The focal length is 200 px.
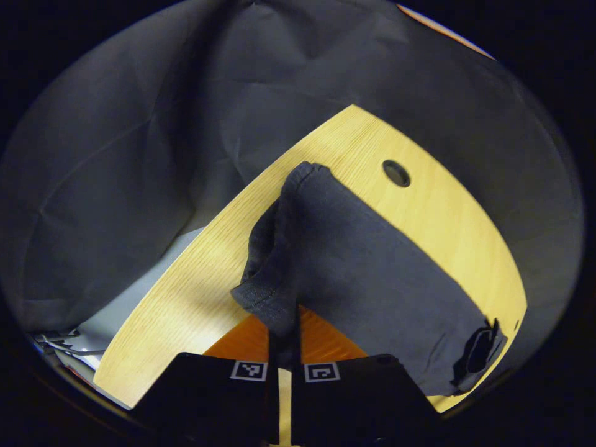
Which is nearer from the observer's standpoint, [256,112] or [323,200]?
[323,200]

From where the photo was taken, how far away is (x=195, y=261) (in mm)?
175

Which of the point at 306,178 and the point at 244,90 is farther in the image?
the point at 244,90

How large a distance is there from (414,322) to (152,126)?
0.668 m

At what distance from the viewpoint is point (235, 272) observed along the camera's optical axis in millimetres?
182

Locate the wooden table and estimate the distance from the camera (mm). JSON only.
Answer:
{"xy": [180, 298], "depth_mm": 158}

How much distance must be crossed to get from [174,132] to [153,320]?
520 millimetres

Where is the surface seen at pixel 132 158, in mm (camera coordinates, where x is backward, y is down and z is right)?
(-348, -195, -417)

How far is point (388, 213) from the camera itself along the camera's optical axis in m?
0.244

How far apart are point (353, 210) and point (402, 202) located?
0.228ft

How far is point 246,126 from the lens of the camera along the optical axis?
0.536m

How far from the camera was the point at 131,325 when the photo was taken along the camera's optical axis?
130 mm

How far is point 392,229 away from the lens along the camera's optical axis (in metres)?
0.236

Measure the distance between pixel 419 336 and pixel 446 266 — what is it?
0.127 meters

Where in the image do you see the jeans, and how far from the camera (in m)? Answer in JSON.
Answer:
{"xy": [361, 279], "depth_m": 0.209}

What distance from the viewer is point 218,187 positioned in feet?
2.643

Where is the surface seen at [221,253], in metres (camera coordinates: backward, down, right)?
(-0.185, 0.034, -0.075)

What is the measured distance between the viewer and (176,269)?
0.548 feet

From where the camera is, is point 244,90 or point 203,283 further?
point 244,90

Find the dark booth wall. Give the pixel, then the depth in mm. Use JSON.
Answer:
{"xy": [137, 136], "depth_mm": 315}
